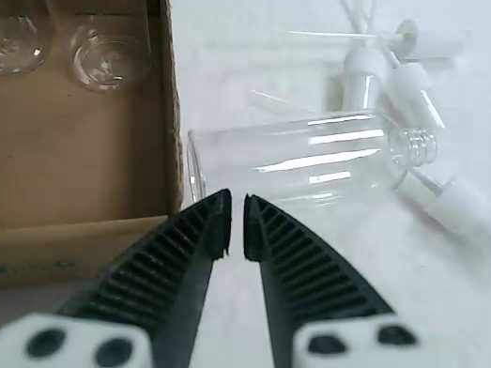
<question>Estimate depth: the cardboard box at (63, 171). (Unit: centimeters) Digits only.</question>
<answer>19.4</answer>
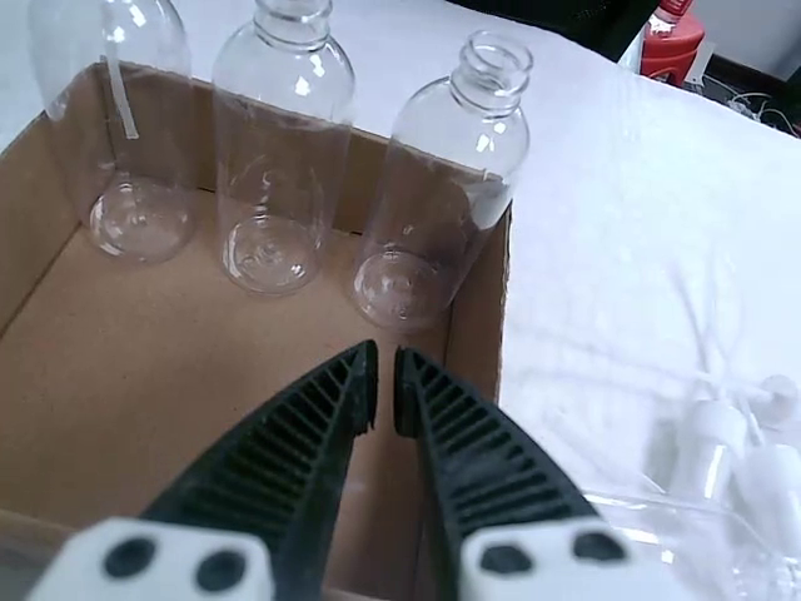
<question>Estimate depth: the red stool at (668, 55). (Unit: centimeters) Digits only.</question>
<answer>136.3</answer>
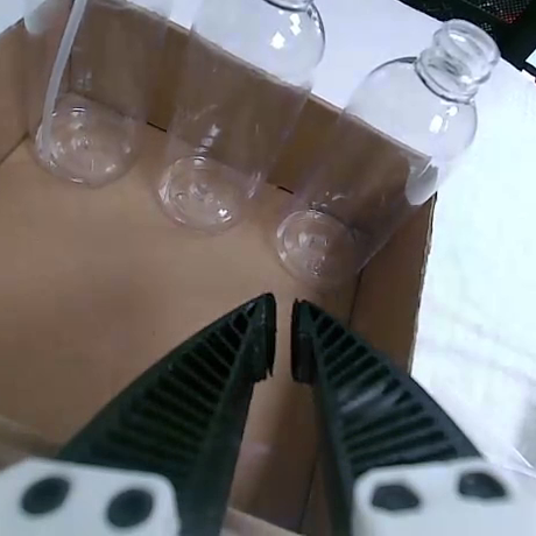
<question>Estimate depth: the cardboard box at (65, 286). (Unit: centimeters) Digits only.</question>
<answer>19.9</answer>
